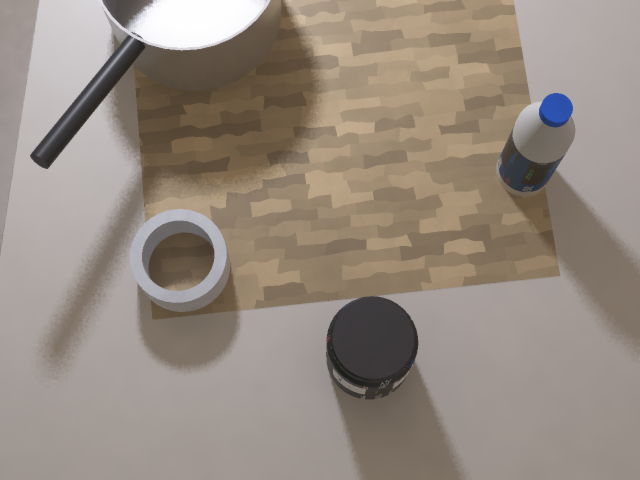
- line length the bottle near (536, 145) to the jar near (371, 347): 10.1 inches.
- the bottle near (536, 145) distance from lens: 43.5 inches.
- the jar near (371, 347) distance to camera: 42.3 inches.
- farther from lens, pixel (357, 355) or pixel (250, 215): Pixel (250, 215).
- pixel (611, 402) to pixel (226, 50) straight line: 21.6 inches.
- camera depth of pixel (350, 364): 42.2 inches.
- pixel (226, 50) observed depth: 46.8 inches.
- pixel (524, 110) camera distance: 44.2 inches.
